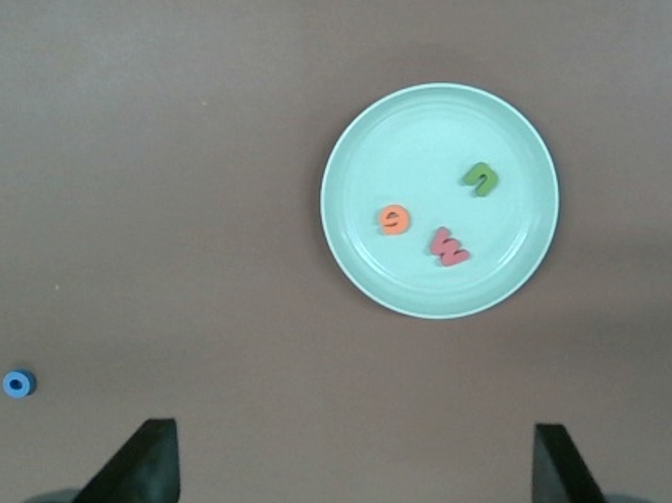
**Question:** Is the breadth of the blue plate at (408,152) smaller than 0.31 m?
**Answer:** Yes.

